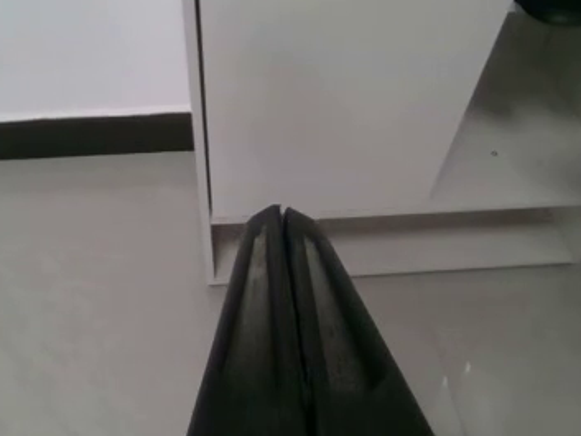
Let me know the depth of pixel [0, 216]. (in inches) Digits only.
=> 25
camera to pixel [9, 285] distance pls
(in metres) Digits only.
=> 0.58
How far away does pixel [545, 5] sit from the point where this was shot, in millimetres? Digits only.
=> 427
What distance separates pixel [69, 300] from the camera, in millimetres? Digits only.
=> 573
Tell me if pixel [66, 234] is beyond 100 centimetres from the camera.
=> no
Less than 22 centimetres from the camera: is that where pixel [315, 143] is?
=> no
